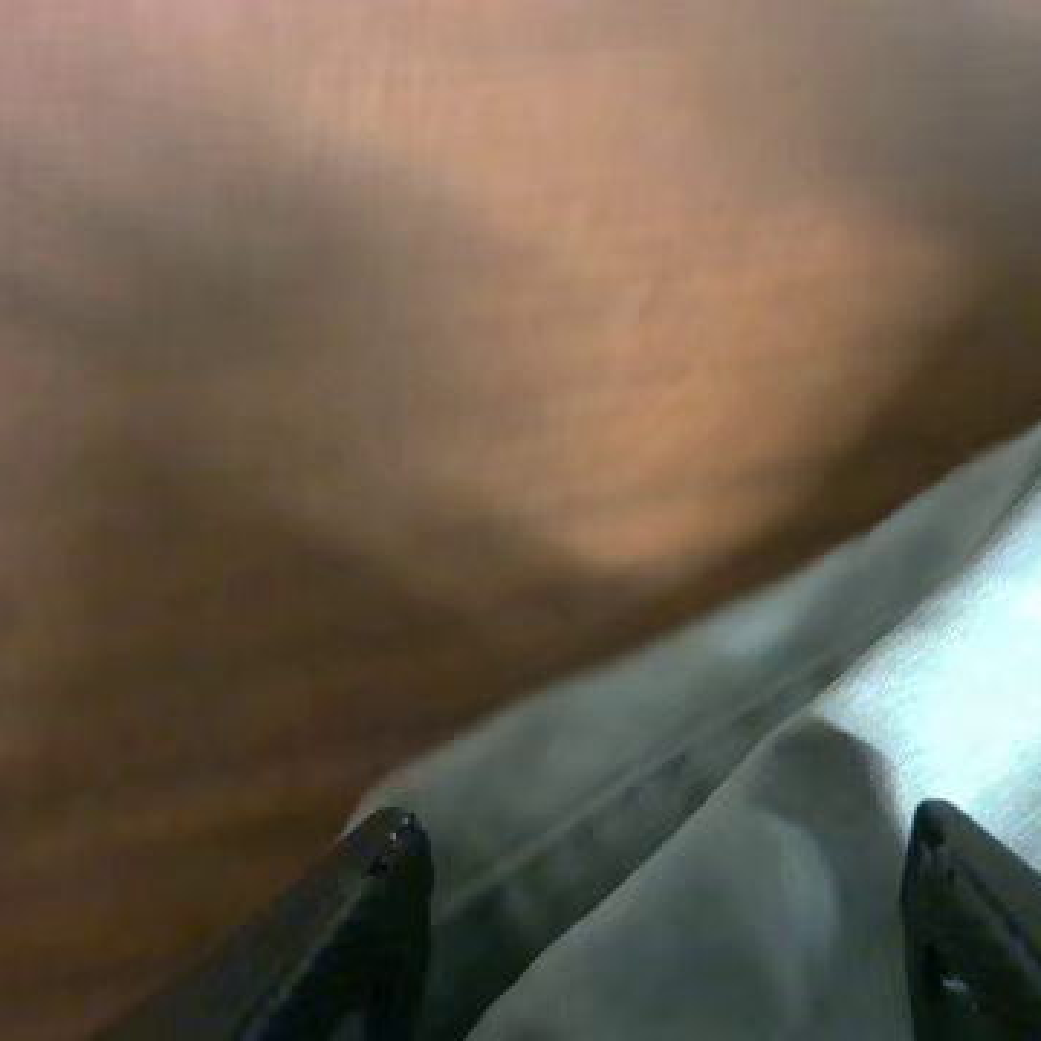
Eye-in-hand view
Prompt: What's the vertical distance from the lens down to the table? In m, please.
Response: 0.129 meters

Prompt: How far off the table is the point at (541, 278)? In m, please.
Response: 0.000 meters

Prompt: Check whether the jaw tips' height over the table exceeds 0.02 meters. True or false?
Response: True

